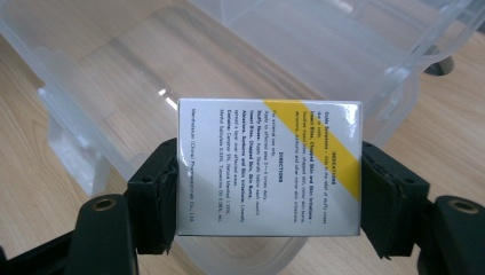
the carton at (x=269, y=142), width 6 centimetres
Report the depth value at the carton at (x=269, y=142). 8 centimetres
